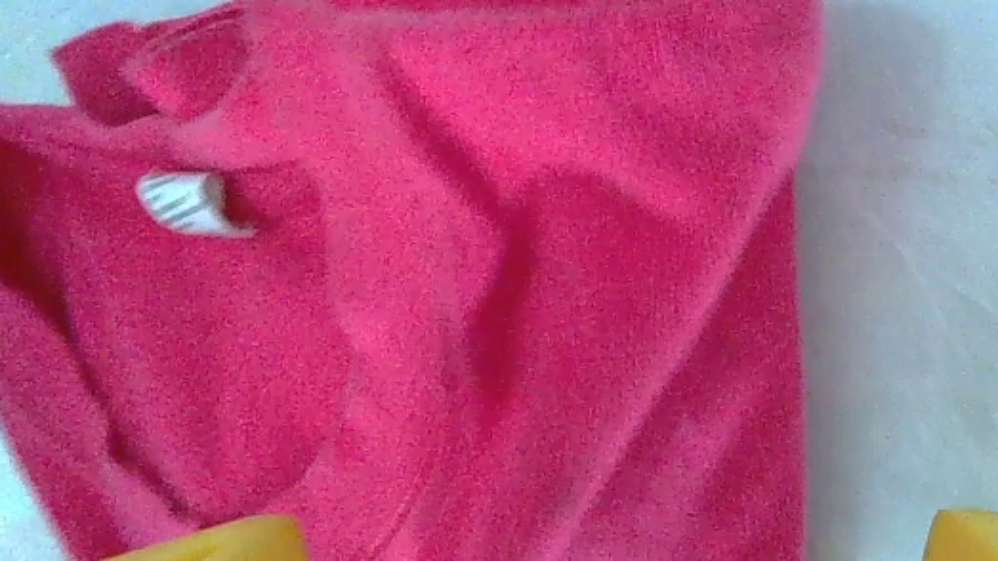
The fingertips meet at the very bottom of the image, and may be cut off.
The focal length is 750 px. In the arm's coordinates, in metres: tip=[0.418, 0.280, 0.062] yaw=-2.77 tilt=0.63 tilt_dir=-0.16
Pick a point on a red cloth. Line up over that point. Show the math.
Red cloth: at (493, 352)
Spot straight below the gripper: (717, 465)
Gap right in the picture ≈ -0.034 m
Gap up in the picture ≈ 0.018 m
Picture right, in the arm's axes = (cos(yaw), sin(yaw)) = (cos(-2.77), sin(-2.77)) = (-0.932, -0.363)
Picture up, in the arm's axes = (-sin(yaw), cos(yaw)) = (0.363, -0.932)
Move = gap right × picture right + gap up × picture up = -0.034 × (-0.932, -0.363) + 0.018 × (0.363, -0.932) = (0.038, -0.004) m
Target = tip + move = (0.418, 0.280) + (0.038, -0.004) = (0.456, 0.276) m
Distance to move = √(0.038² + (-0.004)²) = 0.038 m
Lined up before moving (within 0.02 m)? 0.038 ≥ 0.02, so no
